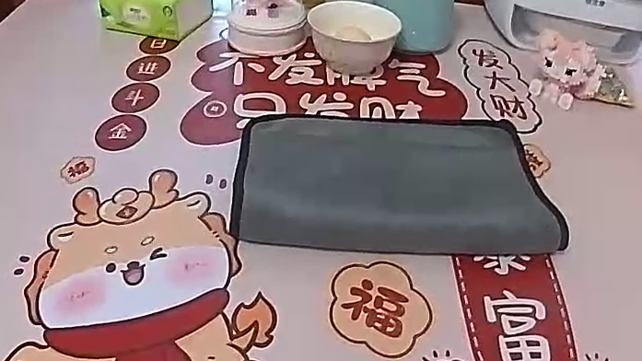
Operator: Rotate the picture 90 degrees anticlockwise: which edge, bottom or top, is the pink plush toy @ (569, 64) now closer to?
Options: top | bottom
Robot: top
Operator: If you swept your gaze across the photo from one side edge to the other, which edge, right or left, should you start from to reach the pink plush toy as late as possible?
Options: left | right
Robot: left
